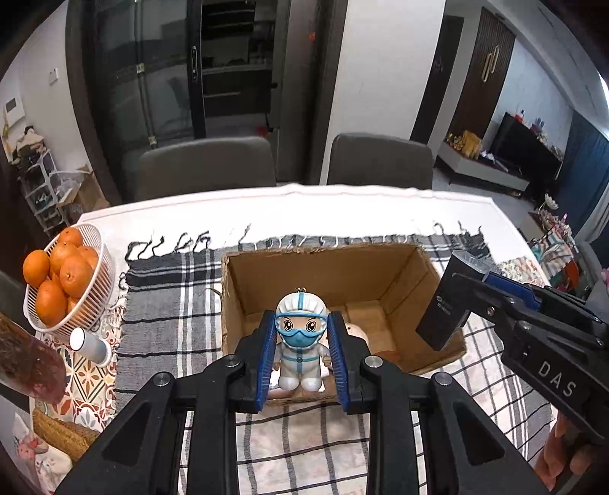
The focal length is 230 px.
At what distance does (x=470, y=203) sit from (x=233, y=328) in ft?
2.675

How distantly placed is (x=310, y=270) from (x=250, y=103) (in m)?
3.132

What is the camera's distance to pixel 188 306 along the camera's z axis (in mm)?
342

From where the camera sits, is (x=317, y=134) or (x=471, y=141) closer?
(x=317, y=134)

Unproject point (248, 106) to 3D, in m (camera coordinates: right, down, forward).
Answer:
(-0.702, -2.007, 2.563)

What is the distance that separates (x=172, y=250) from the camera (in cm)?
40.7

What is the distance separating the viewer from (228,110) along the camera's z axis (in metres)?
2.534

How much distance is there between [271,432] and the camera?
243mm

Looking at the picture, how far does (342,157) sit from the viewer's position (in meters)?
0.586

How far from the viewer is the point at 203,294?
35.8cm

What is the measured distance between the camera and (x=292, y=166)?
166.4 cm

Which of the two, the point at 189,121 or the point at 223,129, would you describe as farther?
the point at 223,129

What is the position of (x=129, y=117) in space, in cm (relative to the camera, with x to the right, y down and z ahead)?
(-105.0, -86.6, 93.8)

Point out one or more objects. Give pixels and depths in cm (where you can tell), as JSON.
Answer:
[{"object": "small white figurine", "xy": [302, 335], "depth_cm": 10.3}, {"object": "open cardboard box", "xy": [404, 274], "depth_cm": 30.0}, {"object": "flashlight", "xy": [449, 305], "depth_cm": 12.8}, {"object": "small white cylinder", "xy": [90, 345]}]

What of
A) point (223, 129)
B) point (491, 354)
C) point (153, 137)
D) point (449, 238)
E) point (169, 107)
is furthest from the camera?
point (223, 129)

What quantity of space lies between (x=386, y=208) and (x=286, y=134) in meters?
1.184

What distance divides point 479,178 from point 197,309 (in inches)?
120.30

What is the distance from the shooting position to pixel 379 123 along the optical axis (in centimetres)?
122.2
